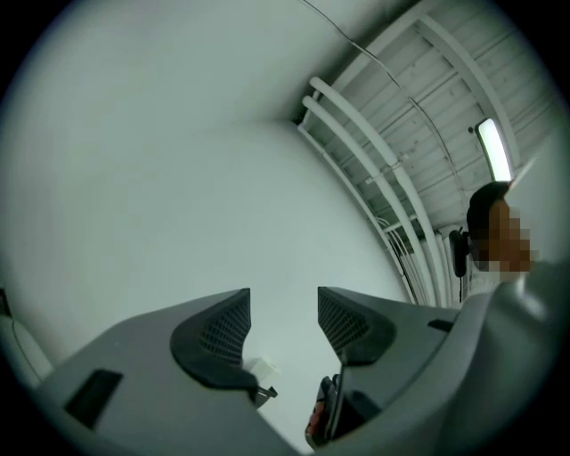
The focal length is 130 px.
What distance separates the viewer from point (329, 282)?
1.701ft
